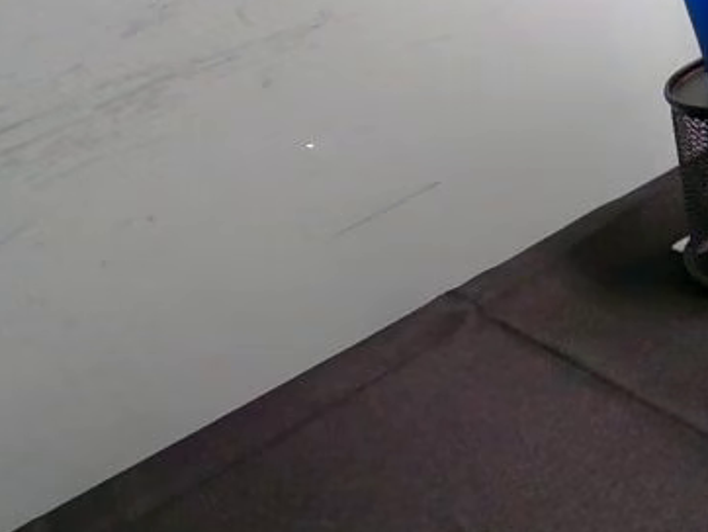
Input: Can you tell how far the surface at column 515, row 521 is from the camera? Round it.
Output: 0.31 m.
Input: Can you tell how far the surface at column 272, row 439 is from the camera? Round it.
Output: 0.41 m.
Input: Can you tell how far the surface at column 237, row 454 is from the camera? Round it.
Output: 0.40 m.
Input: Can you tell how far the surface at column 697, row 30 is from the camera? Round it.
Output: 0.34 m.
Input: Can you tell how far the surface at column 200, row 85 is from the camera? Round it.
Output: 0.65 m.
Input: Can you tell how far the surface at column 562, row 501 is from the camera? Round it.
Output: 0.31 m.
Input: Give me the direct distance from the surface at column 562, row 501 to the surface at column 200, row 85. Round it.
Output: 0.47 m.
